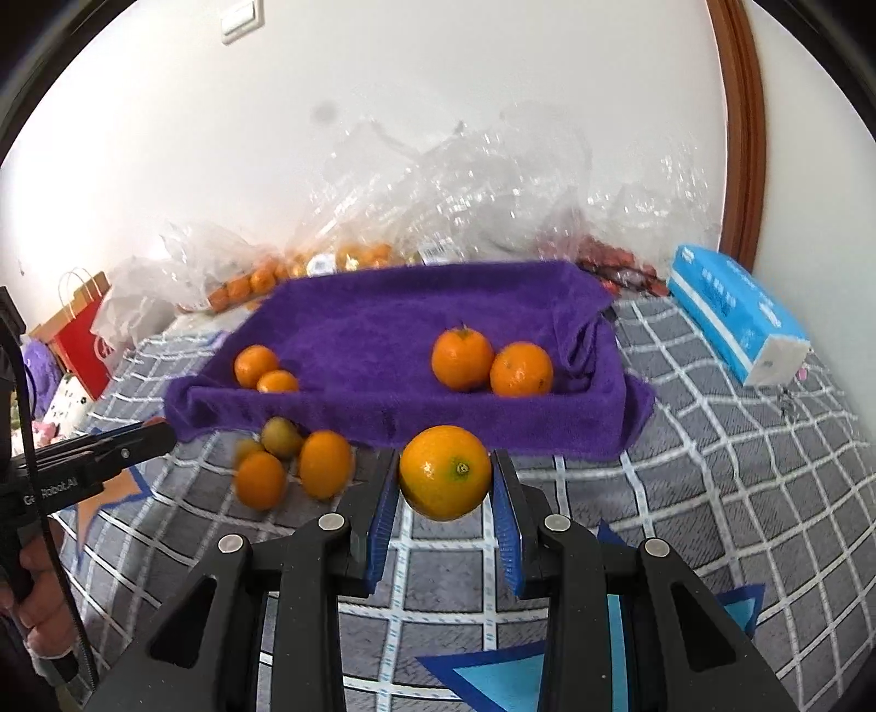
(1) camera frame is x right, y down, z forward. where is the blue tissue pack, in cm?
Solution: (23.9, -5.0, 20.2)
